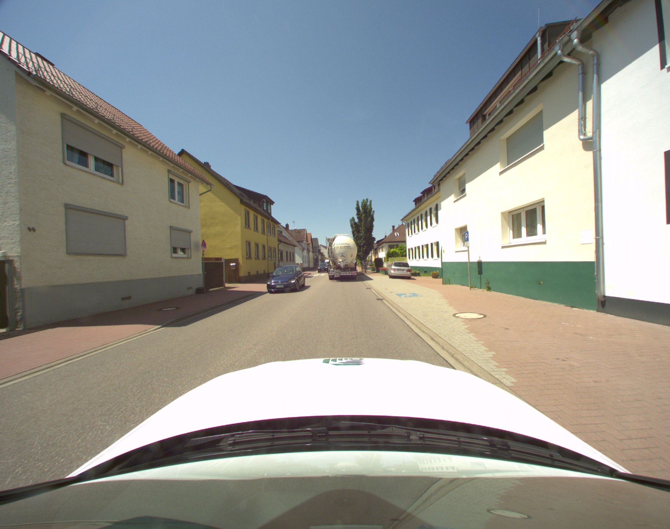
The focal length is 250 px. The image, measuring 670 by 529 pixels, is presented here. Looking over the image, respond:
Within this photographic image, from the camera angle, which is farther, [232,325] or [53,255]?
[53,255]

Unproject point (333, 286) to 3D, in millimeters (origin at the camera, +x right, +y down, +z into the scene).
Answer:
(-394, 1535, 16330)

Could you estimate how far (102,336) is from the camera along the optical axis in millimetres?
5914

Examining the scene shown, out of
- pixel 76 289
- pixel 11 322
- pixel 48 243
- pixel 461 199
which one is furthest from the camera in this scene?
pixel 461 199

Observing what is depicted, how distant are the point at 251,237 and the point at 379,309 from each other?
17928mm

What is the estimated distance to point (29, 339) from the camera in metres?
5.74

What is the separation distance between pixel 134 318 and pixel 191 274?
21.4 ft

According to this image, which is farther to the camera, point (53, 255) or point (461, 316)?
point (53, 255)

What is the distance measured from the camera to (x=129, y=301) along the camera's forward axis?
31.7ft

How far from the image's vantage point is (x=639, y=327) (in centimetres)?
457

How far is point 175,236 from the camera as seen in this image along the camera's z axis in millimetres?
12542

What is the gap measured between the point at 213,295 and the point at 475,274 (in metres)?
13.1

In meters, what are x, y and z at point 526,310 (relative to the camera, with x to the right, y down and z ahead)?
(4.81, 1.20, 6.44)

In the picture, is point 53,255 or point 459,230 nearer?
point 53,255

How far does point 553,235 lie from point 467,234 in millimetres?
5334

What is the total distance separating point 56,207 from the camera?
7.42m

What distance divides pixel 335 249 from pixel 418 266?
610 inches

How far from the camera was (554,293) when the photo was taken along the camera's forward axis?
7136 millimetres

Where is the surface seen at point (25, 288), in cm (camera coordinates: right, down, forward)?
(-833, 66, 663)

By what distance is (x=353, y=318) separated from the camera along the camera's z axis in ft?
23.0

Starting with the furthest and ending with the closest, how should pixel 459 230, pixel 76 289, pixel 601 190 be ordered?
pixel 459 230 > pixel 76 289 > pixel 601 190

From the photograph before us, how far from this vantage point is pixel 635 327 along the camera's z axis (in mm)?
4574

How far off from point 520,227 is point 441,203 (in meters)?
7.09
